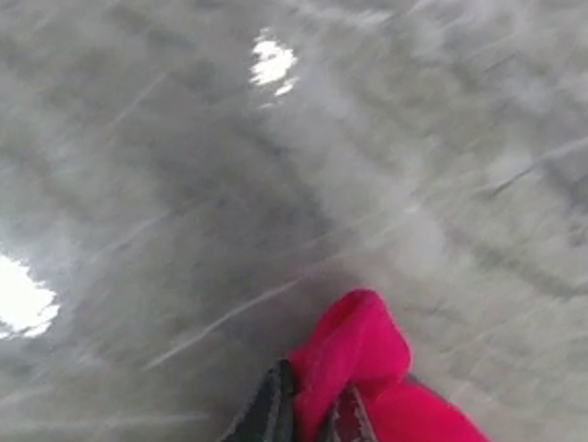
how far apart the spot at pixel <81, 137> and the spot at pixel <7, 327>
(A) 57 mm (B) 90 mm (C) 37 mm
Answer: (C)
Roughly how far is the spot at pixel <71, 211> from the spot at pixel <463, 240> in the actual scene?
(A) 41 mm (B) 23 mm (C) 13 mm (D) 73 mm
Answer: (D)
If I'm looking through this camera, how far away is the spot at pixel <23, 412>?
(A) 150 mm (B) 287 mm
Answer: (A)
